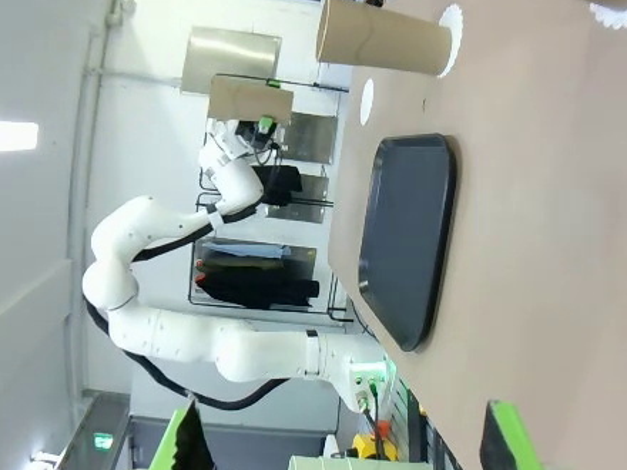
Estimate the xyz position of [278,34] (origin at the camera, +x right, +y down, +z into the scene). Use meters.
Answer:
(-0.334, -1.857, 4.555)

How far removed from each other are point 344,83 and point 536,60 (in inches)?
170.43

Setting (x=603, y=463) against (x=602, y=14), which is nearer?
(x=603, y=463)

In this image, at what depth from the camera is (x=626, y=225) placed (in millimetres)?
274

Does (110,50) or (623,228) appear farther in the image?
(110,50)

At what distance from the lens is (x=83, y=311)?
4465 mm

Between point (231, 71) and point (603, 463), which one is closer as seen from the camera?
point (603, 463)

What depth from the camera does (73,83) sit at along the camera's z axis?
12.835 ft

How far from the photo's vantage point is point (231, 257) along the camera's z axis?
457.7 centimetres

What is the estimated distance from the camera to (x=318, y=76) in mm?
4532

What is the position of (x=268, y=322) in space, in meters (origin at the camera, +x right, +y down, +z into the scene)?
(-0.400, 0.772, 4.517)

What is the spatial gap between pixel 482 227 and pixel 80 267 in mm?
4588

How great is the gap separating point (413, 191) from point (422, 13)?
0.278 m

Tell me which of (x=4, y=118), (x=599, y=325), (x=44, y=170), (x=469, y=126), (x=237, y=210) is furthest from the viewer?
(x=44, y=170)

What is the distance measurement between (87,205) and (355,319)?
267.5 centimetres

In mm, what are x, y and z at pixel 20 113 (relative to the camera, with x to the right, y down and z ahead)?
(-1960, -839, 3028)

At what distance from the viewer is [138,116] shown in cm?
448.8

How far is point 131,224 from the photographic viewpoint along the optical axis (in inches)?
41.12

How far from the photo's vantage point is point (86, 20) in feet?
12.928

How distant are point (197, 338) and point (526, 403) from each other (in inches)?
32.80

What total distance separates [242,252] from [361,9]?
162.66 inches

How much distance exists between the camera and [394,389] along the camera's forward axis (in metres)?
1.067

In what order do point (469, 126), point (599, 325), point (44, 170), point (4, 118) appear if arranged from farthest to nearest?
point (44, 170) → point (4, 118) → point (469, 126) → point (599, 325)
